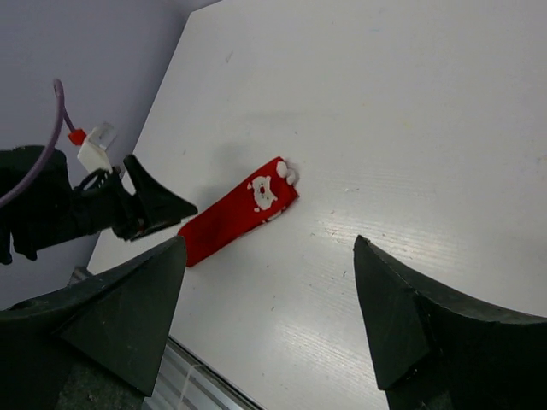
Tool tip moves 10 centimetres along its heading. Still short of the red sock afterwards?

Yes.

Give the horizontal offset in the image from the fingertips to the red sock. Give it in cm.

2.7 centimetres to the left.

